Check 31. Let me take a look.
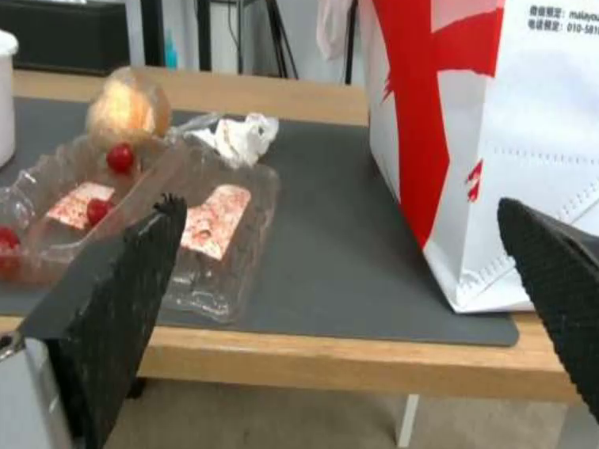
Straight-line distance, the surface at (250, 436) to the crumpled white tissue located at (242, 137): 84.2 cm.
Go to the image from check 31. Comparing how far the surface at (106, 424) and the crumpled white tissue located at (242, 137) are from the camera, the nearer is the surface at (106, 424).
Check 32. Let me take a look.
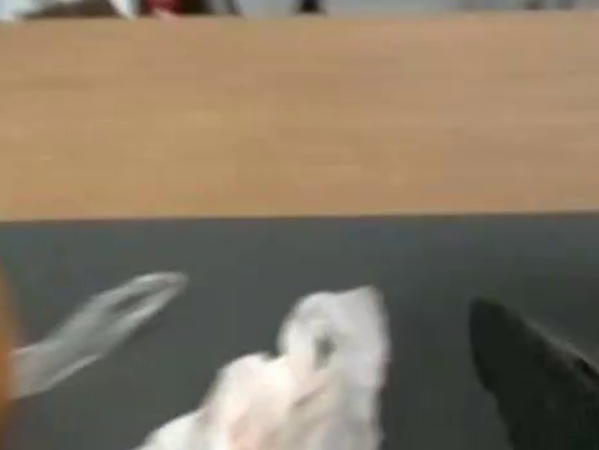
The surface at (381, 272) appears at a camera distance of 31.1 cm.
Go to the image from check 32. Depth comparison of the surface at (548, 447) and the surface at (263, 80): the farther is the surface at (263, 80).
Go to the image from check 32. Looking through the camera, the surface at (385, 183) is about 37.4 cm away.
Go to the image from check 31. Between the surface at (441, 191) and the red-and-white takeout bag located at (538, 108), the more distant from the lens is the surface at (441, 191).
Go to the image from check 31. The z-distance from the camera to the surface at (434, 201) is 27.7 cm.
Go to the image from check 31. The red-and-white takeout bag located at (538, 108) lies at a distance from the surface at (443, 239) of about 8.9 cm.
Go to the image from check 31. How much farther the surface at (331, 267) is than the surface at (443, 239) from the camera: 4.8 cm.
